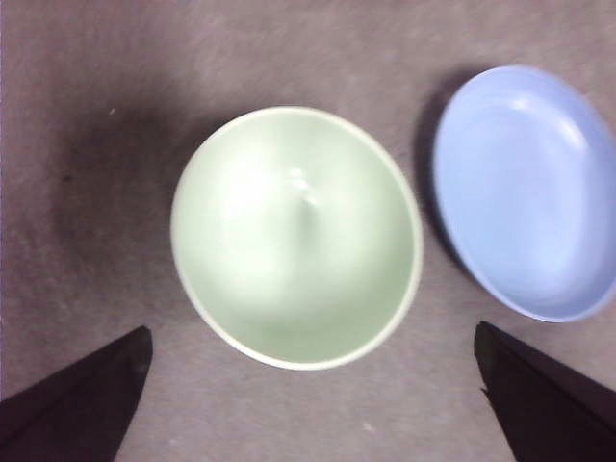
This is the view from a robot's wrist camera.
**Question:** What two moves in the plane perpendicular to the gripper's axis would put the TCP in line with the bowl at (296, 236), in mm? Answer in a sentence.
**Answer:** It's 13 millimeters to the left and 29 millimeters down in the gripper's frame.

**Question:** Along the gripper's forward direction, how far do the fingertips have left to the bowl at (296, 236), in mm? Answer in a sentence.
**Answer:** The forward offset of the bowl at (296, 236) from the gripper's fingertips along the gripper's axis is 154 millimeters.

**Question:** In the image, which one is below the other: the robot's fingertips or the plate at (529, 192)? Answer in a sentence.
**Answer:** In the image, the robot's fingertips are below the plate at (529, 192).

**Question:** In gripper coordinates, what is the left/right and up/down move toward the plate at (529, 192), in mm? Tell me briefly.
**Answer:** Shift 173 millimeters to the right and 24 millimeters down.

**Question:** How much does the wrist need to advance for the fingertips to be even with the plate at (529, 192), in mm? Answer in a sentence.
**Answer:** To be level with the plate at (529, 192), the gripper must still advance 240 millimeters.

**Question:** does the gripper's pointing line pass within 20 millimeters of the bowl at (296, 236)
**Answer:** No.

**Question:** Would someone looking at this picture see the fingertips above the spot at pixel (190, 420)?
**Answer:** Yes.

